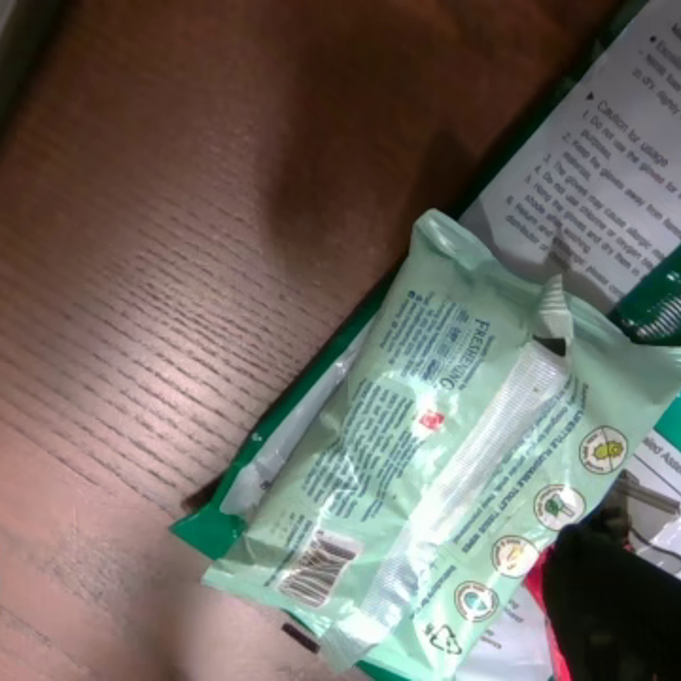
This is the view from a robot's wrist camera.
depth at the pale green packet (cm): 16.1
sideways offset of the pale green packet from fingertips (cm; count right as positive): +5.8
